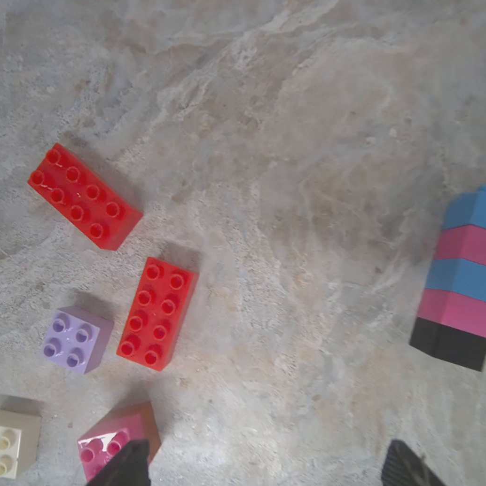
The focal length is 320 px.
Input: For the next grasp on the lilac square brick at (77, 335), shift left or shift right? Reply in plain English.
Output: Left, as far as I can tell.
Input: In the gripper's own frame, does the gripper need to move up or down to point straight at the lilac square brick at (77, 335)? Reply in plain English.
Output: Move the gripper down.
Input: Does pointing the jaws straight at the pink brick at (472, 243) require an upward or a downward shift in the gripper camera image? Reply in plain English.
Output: Direction: up.
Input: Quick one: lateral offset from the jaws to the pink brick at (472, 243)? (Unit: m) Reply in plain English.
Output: That's 0.123 m to the right.
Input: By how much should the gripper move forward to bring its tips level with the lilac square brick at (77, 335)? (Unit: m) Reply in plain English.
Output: 0.103 m from the fingertips.
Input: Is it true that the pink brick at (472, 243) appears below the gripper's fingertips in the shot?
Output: No.
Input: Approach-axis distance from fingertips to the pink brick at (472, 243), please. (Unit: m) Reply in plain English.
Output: Around 0.114 m forward.
